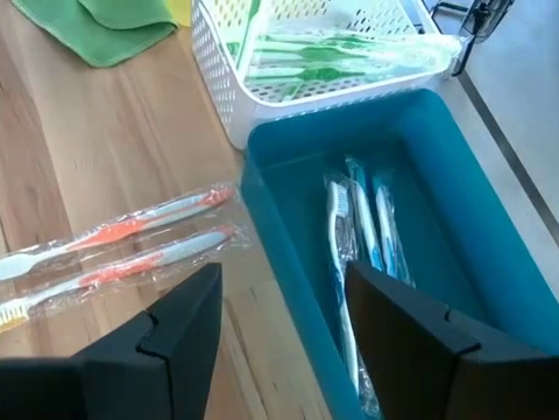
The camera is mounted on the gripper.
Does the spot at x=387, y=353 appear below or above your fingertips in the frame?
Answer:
In the frame, the spot at x=387, y=353 is below the fingertips.
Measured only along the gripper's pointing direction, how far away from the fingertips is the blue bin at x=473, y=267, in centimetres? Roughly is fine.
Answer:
The blue bin at x=473, y=267: 20 cm.
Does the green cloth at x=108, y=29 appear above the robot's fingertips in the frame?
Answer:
Yes.
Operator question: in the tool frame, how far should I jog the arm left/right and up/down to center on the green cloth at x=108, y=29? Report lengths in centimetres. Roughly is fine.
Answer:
The alignment correction needed for the green cloth at x=108, y=29 in gripper coordinates is 14 cm to the left and 9 cm up.
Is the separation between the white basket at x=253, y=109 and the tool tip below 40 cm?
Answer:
yes
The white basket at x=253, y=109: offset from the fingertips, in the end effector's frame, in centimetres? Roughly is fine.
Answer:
Using the gripper's own axes, the move from the fingertips to the white basket at x=253, y=109 is 1 cm to the left, 3 cm up and 17 cm forward.
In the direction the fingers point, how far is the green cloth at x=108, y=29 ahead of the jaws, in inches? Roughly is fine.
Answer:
11 in.
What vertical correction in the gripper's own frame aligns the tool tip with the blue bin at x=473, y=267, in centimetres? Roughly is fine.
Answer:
The TCP, moving up or down in the end effector's frame to center on the blue bin at x=473, y=267, needs to go 11 cm down.
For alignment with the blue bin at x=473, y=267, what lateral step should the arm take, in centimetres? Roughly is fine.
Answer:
Roughly 18 cm to the right for the blue bin at x=473, y=267.
